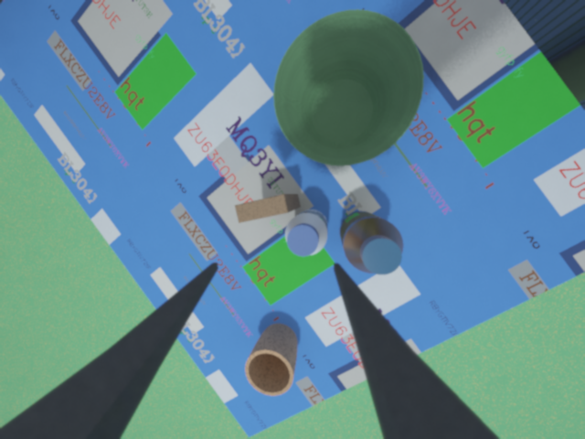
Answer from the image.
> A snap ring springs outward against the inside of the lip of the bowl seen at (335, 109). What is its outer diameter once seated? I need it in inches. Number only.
5.8
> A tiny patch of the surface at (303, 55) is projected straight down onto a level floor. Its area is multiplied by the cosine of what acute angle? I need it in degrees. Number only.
57
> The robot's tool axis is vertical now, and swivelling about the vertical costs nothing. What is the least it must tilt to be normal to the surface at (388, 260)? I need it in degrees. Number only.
0
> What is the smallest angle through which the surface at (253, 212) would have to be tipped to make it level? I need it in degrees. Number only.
0
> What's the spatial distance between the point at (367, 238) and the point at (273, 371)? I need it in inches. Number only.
9.6
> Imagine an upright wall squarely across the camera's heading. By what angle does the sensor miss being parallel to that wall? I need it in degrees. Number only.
78
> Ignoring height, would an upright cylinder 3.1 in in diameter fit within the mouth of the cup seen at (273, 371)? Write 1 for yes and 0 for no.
0
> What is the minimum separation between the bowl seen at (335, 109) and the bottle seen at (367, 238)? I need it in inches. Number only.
2.1
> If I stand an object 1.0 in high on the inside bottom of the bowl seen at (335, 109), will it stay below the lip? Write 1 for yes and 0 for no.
1
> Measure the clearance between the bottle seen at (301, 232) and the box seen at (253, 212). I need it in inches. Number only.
0.3
